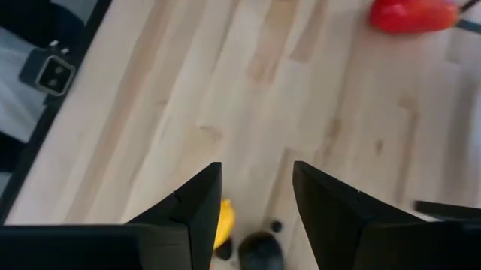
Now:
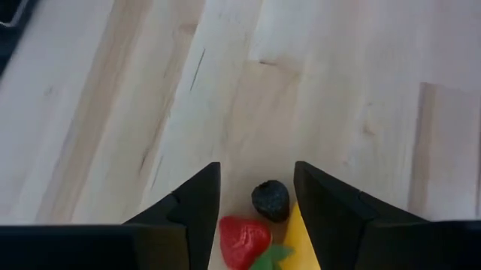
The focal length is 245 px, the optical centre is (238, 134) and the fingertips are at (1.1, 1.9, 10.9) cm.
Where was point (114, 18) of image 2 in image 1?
[120, 92]
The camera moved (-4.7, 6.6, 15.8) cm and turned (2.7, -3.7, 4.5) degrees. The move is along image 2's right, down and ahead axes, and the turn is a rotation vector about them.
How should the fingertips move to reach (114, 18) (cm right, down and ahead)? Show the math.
In image 1: (120, 92)
Lens distortion: small
Without the rotation = (120, 92) rotated by (-2.7, 3.7, -4.5) degrees = (137, 113)
Parallax in y = 113 - 18 = 95 px
Pixels from centre = 113 - 134 = -21 px
Depth = (focal length · move down - pixels from centre · move ahead) / parallax = (245 · 6.6 - (-21) · 15.8) / 95 = (1617 - (-331.8)) / 95 = 1948.8 / 95 = 20.5 cm
Right of the camera ≈ -10.5 cm
Down from the camera ≈ -9.8 cm
Offset = (right, down, depth) - fingertips = (-10.5, -9.8, 20.5) - (1.1, 1.9, 10.9) = (-11.6, -11.7, 9.6) cm
If I closed now, would that point be between the fingertips? no
